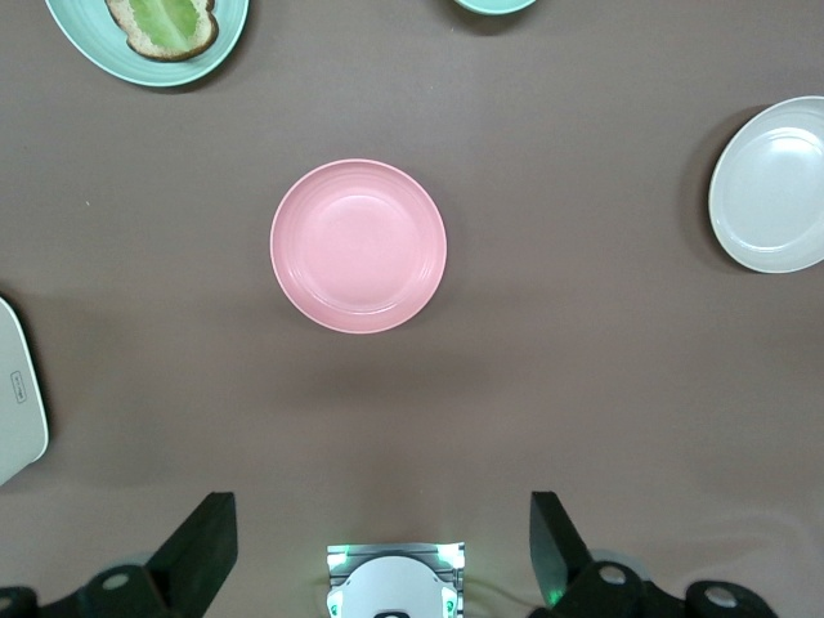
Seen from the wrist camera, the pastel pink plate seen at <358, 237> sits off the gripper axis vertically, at 5 inches up.
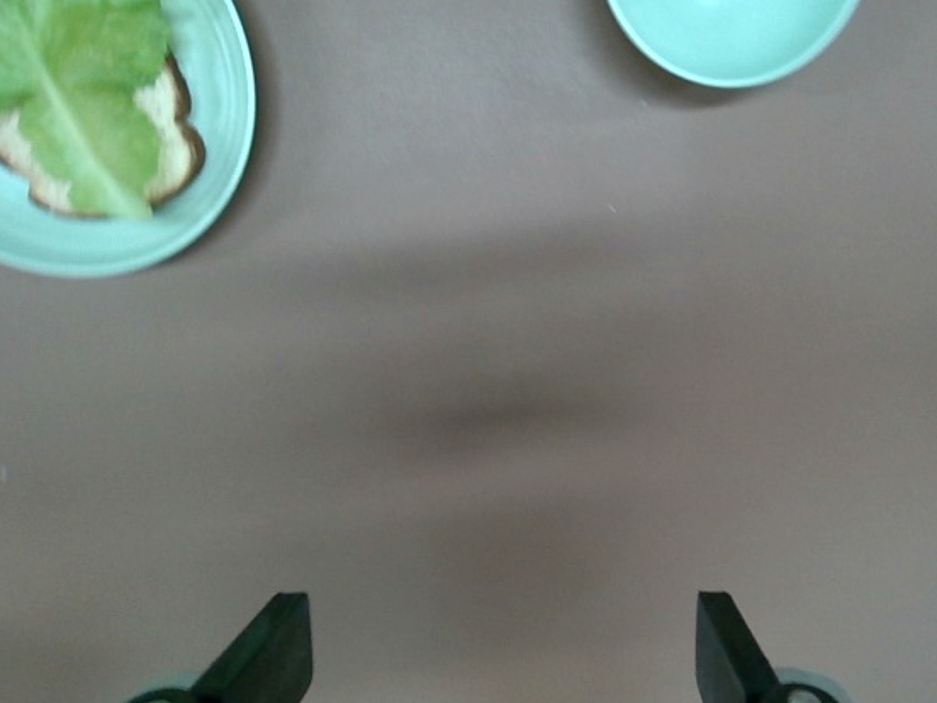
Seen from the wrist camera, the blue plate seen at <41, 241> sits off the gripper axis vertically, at 4 inches up.
